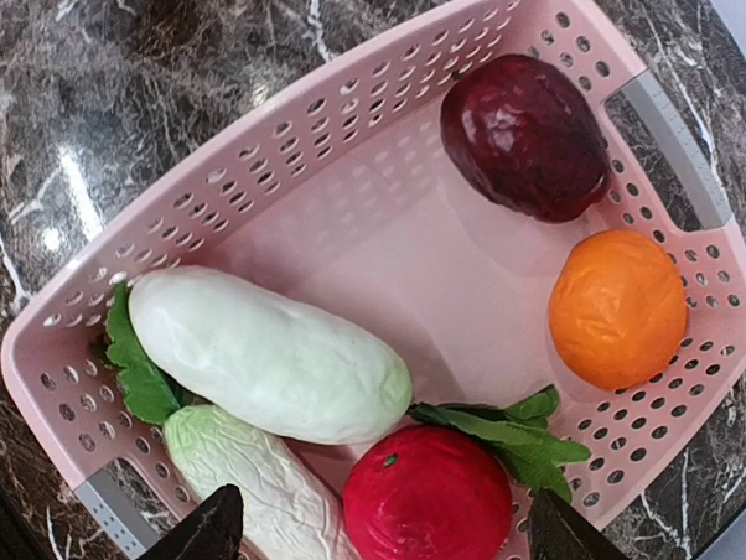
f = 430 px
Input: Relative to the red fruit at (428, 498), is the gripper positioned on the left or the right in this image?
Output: left
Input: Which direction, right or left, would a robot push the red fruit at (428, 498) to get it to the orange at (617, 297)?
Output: right
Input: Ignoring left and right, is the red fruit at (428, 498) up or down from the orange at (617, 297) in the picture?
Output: down
